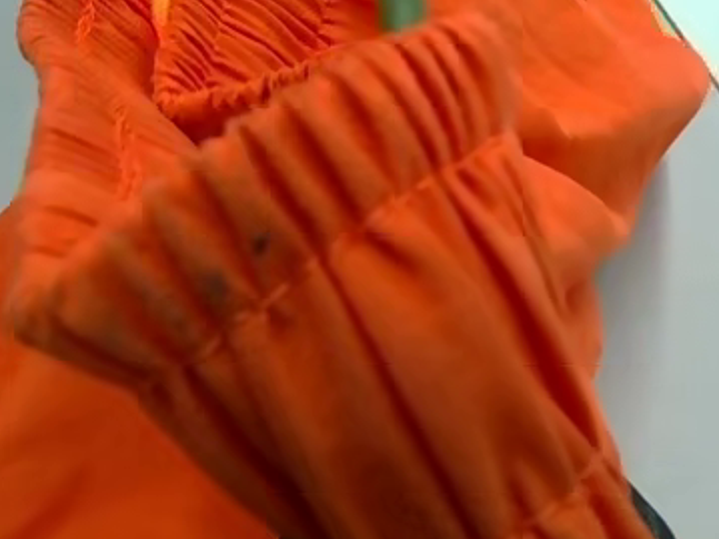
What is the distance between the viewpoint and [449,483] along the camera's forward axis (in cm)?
6.0

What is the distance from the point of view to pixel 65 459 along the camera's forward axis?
0.632ft

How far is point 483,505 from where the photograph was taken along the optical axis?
0.060 metres

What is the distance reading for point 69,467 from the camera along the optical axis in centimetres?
19.2

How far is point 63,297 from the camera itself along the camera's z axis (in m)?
0.076

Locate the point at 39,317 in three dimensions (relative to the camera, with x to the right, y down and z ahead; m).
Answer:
(-0.032, 0.005, 0.079)

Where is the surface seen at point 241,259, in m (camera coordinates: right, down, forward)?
(-0.010, -0.001, 0.069)

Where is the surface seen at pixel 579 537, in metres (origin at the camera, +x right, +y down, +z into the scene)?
(0.017, 0.021, 0.059)

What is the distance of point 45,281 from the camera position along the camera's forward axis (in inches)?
3.22

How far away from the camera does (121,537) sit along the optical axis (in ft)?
0.614

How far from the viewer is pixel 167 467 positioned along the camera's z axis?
0.196 meters

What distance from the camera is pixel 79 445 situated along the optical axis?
19.5 cm

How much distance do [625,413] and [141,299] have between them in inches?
9.32
